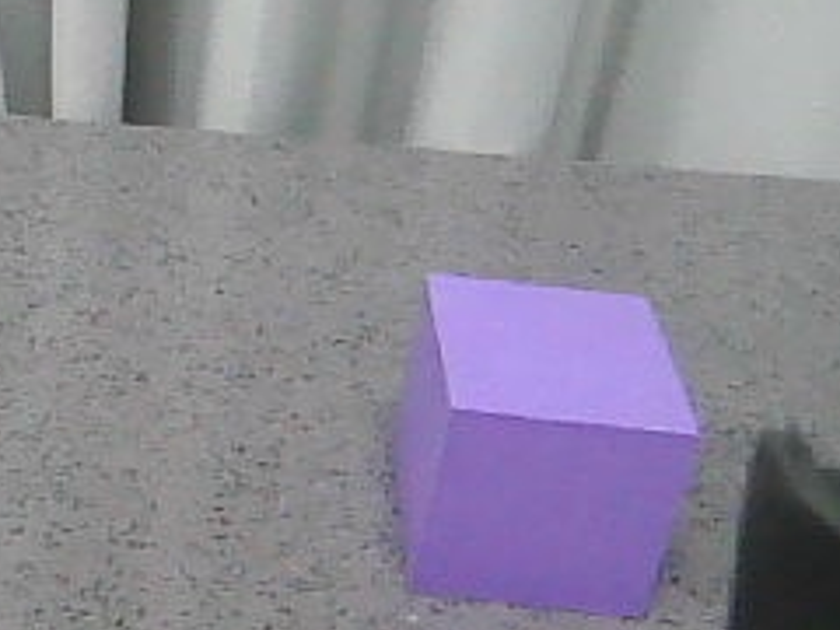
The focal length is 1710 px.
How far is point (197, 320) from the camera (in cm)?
54.0
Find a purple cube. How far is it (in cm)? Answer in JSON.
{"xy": [544, 456], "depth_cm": 41.7}
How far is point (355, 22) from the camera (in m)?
0.687
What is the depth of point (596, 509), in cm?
42.3
